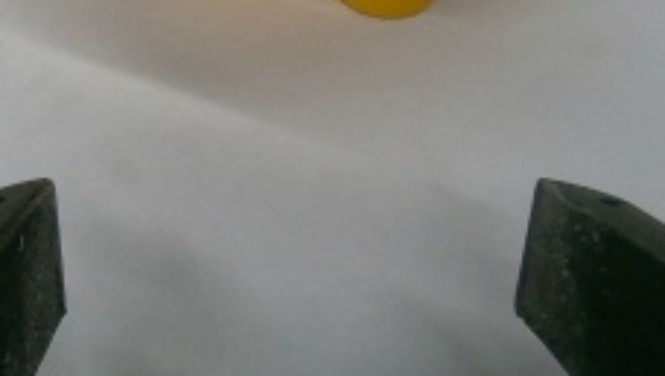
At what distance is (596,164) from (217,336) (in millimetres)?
87

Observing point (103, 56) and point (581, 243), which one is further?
point (103, 56)

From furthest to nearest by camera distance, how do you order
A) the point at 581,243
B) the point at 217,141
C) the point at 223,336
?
the point at 217,141 → the point at 223,336 → the point at 581,243

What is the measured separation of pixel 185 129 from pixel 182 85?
0.012 metres

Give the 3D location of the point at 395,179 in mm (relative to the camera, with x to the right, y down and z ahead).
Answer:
(13, -2, 136)

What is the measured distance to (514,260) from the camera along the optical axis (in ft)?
0.426

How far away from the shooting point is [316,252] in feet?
0.412

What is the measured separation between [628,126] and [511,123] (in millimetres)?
25

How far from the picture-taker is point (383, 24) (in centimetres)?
15.7

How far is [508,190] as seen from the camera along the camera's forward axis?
0.451 feet

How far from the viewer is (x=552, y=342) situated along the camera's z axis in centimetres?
9.3

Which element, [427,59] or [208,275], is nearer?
[208,275]

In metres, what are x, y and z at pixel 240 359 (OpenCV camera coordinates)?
(-0.017, 0.031, 0.113)

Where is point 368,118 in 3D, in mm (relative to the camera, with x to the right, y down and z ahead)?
(8, -15, 143)

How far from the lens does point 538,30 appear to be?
0.161m

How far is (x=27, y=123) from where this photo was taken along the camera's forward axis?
0.437ft

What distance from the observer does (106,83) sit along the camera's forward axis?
141mm

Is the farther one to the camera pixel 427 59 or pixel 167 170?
pixel 427 59

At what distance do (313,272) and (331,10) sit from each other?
69 mm

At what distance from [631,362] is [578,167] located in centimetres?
6.9

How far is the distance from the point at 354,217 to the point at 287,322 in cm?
2.6

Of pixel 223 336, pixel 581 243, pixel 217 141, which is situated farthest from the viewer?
pixel 217 141

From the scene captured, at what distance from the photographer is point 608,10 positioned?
166 millimetres
